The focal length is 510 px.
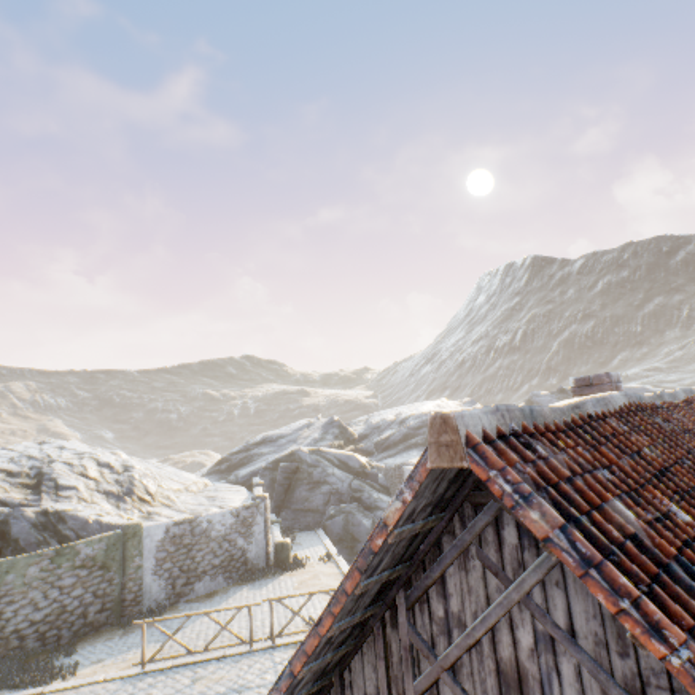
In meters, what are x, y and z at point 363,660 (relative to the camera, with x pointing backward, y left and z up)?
(-4.44, -0.15, -2.53)

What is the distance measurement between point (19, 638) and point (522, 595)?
19287 mm

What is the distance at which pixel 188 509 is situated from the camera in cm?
2843

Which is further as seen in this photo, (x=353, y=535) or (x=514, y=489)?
(x=353, y=535)

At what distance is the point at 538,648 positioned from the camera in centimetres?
342

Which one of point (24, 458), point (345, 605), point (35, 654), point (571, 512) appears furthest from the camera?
point (24, 458)

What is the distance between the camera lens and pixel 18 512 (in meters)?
21.0

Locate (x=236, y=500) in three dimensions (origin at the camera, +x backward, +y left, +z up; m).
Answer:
(-30.56, 6.25, -8.62)

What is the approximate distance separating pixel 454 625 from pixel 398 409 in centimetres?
4639

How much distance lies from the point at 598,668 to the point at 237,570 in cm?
2199

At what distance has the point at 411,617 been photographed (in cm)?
412

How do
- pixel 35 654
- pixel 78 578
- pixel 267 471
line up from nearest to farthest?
pixel 35 654, pixel 78 578, pixel 267 471

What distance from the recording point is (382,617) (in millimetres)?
4291

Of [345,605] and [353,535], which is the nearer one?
[345,605]

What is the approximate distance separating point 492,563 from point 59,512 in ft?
72.8

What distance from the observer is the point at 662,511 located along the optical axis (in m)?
3.50

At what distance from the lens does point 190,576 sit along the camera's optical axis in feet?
70.3

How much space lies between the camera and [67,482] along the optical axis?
26156 millimetres

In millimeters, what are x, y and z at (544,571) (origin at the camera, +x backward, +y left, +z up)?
(-3351, -1266, -1415)

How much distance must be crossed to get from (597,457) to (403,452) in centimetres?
3836

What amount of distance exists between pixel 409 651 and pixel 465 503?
1240mm

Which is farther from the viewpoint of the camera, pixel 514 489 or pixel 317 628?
pixel 317 628

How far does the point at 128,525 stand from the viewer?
65.3ft
